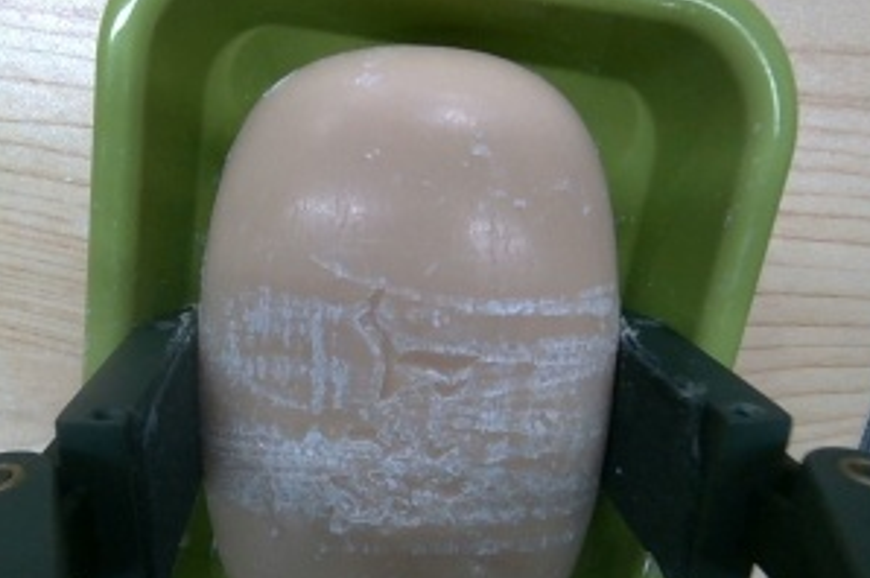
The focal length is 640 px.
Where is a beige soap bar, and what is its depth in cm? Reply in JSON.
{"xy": [413, 345], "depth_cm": 7.4}
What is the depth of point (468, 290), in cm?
7.3
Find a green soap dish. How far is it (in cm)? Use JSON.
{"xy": [141, 159], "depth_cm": 8.8}
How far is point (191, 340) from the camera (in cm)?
8.5
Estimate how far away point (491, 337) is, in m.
0.07
